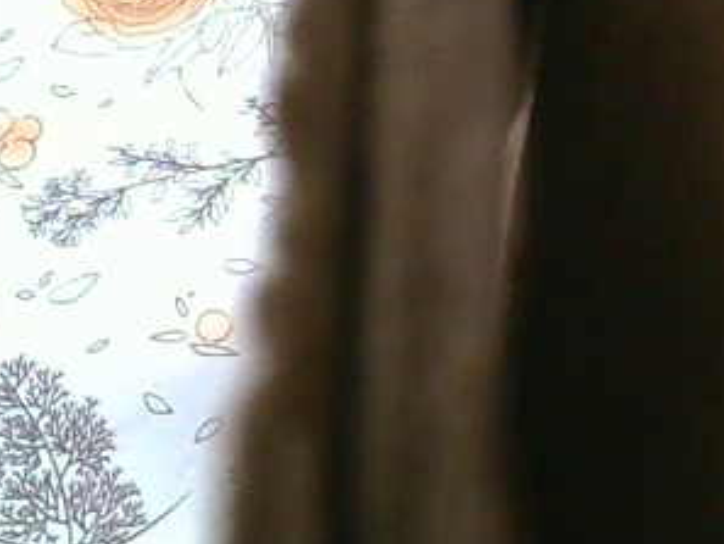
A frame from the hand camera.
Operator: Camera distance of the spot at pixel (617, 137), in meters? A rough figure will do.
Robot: I'd say 0.20m.
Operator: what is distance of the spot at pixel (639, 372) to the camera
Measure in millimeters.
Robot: 192mm.
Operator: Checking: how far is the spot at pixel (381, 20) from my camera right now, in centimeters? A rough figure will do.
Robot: 22cm or so.
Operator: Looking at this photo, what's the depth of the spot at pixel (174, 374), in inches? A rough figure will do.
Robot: It's 8in away.
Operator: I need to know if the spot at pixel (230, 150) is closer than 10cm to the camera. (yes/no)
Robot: No
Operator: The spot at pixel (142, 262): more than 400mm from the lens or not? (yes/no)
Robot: No
